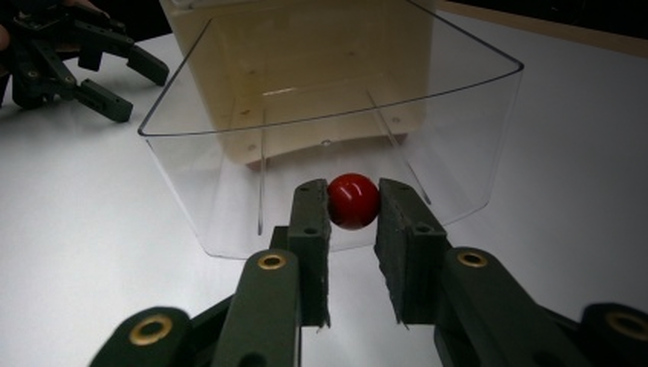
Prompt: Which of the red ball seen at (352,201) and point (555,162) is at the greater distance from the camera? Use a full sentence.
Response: Between the red ball seen at (352,201) and point (555,162), the object deeper in the scene is point (555,162).

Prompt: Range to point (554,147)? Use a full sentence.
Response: The camera sees point (554,147) at a depth of 0.212 meters.

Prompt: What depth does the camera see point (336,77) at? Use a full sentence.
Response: Looking through the camera, point (336,77) is about 0.298 meters away.

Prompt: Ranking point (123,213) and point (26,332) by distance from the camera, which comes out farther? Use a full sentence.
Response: Of point (123,213) and point (26,332), the more distant from the viewpoint is point (123,213).

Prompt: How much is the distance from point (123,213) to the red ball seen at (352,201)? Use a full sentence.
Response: The distance from point (123,213) to the red ball seen at (352,201) is 0.178 meters.

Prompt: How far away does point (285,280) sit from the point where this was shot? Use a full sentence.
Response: The scene depth at point (285,280) is 0.062 meters.

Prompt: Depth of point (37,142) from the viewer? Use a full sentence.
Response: The z-distance from the camera to point (37,142) is 0.291 meters.

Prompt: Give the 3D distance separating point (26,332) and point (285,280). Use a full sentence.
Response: The vector from point (26,332) to point (285,280) has a length of 0.171 meters.

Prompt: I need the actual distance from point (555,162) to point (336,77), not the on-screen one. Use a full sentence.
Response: As the crow flies, point (555,162) to point (336,77) is 0.182 meters.

